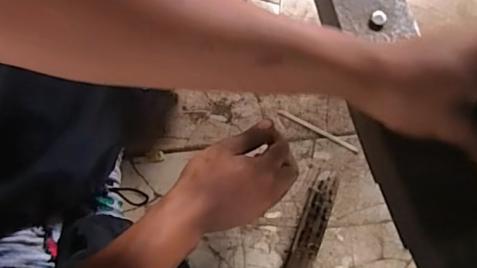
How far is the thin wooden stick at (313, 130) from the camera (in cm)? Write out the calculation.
Edges: (278, 110), (359, 151)
True size ≈ 12.2 cm
Apparent size = √((359 - 278)² + (151 - 110)²) = 91 px
Focal length ≈ 490 px
Distance = focal length × true size / apparent size = 490 × 12.2 / 91 = 65.7 cm
